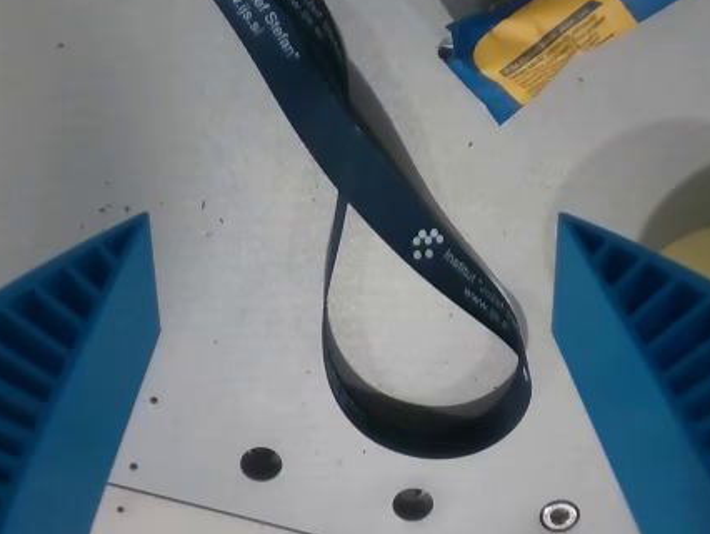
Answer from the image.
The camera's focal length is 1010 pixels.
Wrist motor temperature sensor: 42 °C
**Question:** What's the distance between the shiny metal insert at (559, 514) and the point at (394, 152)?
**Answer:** 18.6 centimeters

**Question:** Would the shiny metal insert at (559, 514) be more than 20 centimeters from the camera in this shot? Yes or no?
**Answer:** yes

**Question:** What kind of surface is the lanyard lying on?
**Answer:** It is lying on a flat, light grey surface with holes in it.

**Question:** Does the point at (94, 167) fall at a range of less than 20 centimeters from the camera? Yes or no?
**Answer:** no

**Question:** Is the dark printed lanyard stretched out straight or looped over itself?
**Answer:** The lanyard is looped over itself.

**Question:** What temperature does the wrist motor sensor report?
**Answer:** The wrist motor sensor reports 42 °C.

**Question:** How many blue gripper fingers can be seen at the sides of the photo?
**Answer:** Two

